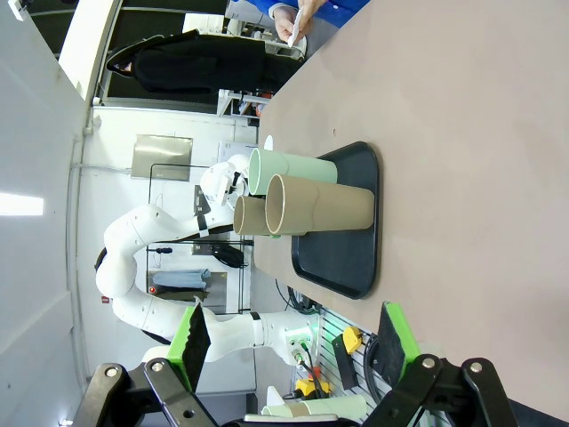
Which one is closer to the lens, the spot at pixel x=212, y=33 or the spot at pixel x=238, y=364, in this image?
The spot at pixel x=212, y=33
what depth is the spot at pixel x=492, y=44 at
Use m.
Around 0.27 m
Depth check: which is nearer the camera, the spot at pixel x=245, y=15 or the spot at pixel x=347, y=170?
The spot at pixel x=347, y=170
For the spot at pixel x=144, y=114 and the spot at pixel x=382, y=254, whose distance to the camera is larger?
The spot at pixel x=144, y=114
Find the distance between the spot at pixel x=382, y=254 and the spot at pixel x=492, y=44. Use m.
Around 0.33 m
How far is the spot at pixel x=238, y=364 away from the spot at pixel x=212, y=33? Use m.
Around 4.32 m
